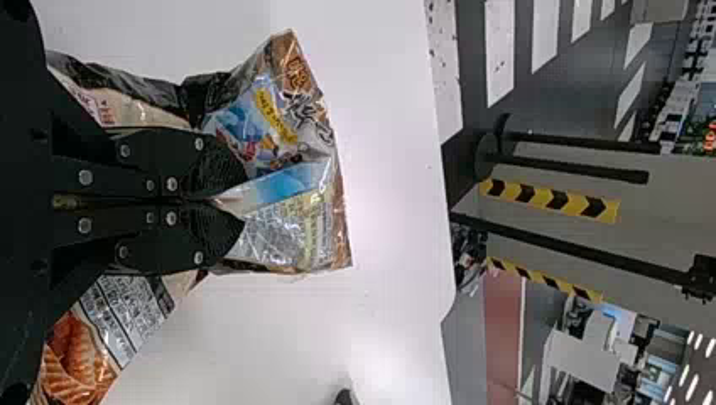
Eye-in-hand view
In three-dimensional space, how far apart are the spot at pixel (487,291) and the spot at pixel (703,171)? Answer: I'd say 1645 mm.
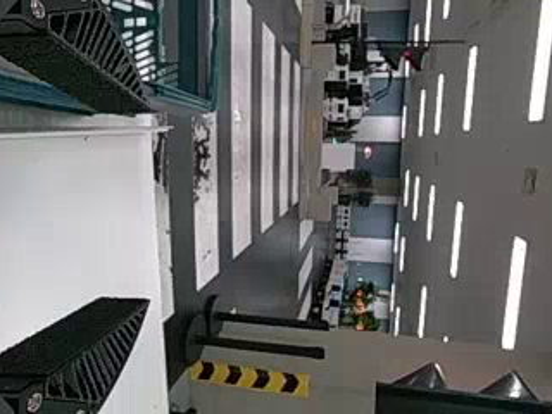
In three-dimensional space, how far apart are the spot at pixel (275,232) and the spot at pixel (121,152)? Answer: I'd say 4394 mm.
